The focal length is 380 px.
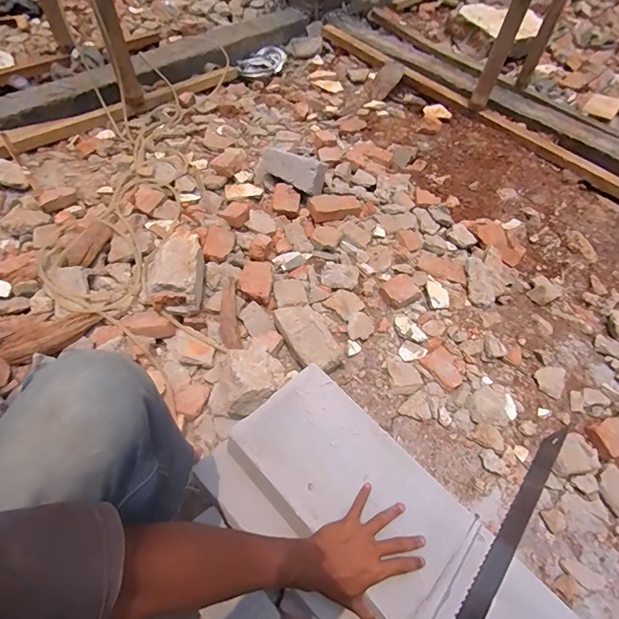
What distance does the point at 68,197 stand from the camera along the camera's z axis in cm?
114.7

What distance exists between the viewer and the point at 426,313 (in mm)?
1053

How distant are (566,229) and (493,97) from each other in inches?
25.49

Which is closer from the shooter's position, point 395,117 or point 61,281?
point 61,281

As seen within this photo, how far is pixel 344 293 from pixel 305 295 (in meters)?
0.11

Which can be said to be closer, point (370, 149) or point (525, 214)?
point (525, 214)

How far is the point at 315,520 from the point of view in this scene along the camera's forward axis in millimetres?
544

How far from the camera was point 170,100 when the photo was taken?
1.48 meters

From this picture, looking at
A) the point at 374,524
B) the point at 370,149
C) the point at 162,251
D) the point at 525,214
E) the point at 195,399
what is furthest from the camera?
the point at 370,149

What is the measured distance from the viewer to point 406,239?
1208 mm

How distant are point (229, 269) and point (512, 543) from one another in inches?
34.55

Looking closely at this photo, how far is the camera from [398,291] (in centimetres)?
106.4

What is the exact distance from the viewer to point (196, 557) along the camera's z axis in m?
0.37

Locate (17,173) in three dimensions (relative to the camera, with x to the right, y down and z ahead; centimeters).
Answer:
(-87.4, -40.9, 115.0)

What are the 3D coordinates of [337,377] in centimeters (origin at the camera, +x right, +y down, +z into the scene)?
(6.9, 16.5, 93.3)

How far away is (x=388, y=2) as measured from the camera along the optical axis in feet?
6.86

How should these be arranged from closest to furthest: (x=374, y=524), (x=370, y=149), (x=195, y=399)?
(x=374, y=524), (x=195, y=399), (x=370, y=149)

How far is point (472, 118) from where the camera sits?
5.010 feet

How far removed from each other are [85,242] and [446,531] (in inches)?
42.06

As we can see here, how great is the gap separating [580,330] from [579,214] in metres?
0.44

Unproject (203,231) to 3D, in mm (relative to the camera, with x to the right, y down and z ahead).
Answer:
(-306, -225, 1114)

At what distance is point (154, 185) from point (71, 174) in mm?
281

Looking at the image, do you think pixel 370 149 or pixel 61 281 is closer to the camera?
pixel 61 281
